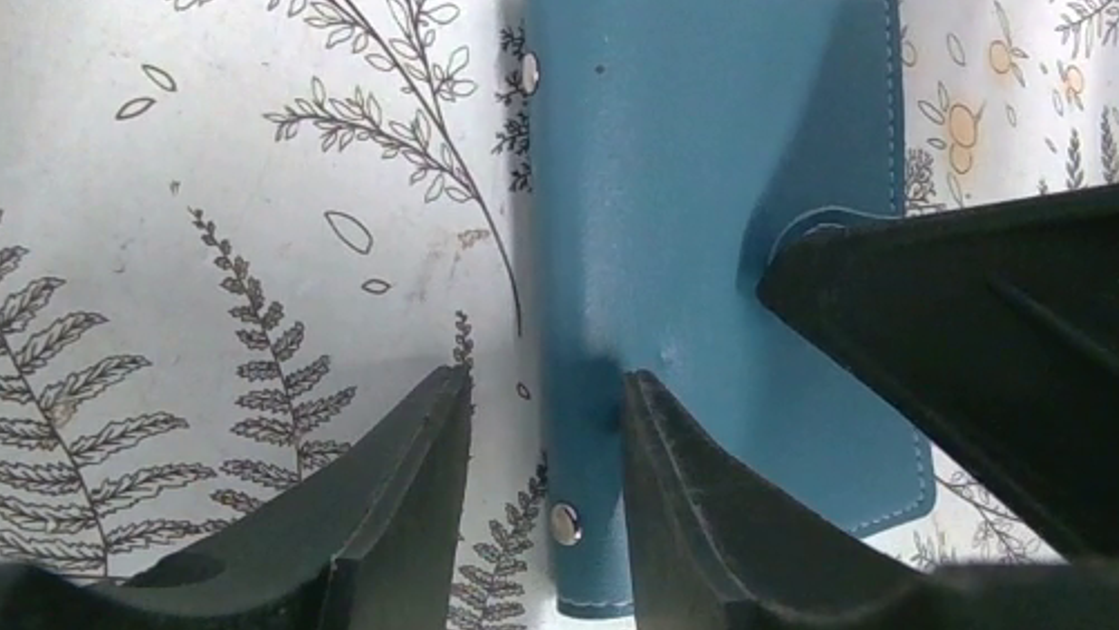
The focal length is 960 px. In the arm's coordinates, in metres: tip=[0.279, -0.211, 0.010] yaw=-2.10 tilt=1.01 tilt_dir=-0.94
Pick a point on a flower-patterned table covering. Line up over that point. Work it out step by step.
Flower-patterned table covering: pixel (70, 141)
Where the gripper would land: (541, 389)
Offset right in the image ≈ -0.066 m
Offset up in the image ≈ 0.034 m
Image right, in the arm's axes = (cos(yaw), sin(yaw)) = (cos(-2.10), sin(-2.10)) = (-0.505, -0.863)
Image up, in the arm's axes = (-sin(yaw), cos(yaw)) = (0.863, -0.505)
Move = offset right × image right + offset up × image up = -0.066 × (-0.505, -0.863) + 0.034 × (0.863, -0.505) = (0.063, 0.040) m
New position = tip + move = (0.279, -0.211) + (0.063, 0.040) = (0.342, -0.171) m
Distance to move = √(0.063² + 0.040²) = 0.075 m
Lined up already (within 0.02 m)? 0.075 ≥ 0.02, so no
